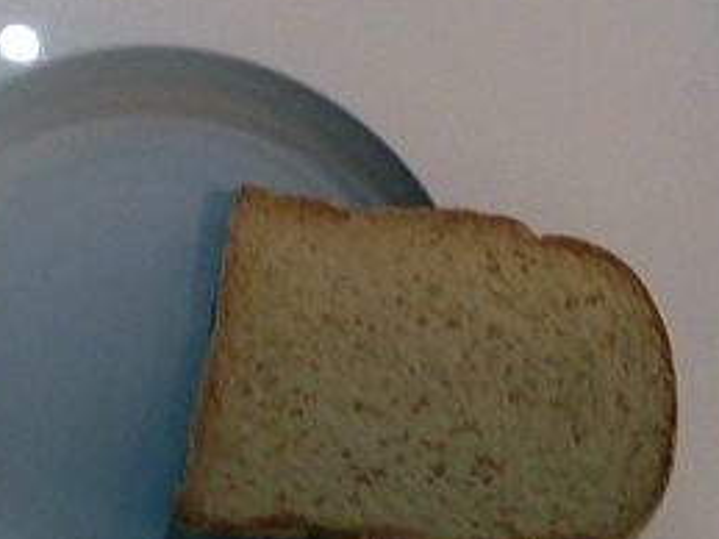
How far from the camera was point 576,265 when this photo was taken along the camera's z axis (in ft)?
1.167

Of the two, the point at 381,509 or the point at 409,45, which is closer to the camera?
the point at 381,509

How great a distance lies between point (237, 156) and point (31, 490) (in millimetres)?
136

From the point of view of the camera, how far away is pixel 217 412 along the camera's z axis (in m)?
0.332

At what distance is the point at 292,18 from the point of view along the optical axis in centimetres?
43.0

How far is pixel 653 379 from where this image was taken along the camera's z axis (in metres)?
0.341

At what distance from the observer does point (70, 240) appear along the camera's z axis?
0.360m

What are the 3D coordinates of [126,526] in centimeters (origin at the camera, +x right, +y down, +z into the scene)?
(-7.1, 7.8, 32.9)

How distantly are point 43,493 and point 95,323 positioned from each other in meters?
0.058

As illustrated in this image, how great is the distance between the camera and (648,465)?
13.03 inches

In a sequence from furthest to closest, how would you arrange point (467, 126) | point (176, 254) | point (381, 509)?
point (467, 126)
point (176, 254)
point (381, 509)

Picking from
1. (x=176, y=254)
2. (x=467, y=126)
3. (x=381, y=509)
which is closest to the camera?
(x=381, y=509)

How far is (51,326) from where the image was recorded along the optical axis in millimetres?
346

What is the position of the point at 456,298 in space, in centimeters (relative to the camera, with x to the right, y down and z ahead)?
(2.9, 0.9, 35.0)

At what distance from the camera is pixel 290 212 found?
1.188 feet

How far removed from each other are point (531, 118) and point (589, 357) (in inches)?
5.22

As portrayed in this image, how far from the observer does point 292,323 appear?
0.346 metres

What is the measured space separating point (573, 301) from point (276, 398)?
95mm

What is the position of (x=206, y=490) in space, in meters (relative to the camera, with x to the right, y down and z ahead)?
(-0.045, 0.065, 0.321)

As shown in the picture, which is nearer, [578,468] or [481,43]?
[578,468]

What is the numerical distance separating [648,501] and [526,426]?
3.9cm

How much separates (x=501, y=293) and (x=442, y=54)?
13.2 centimetres
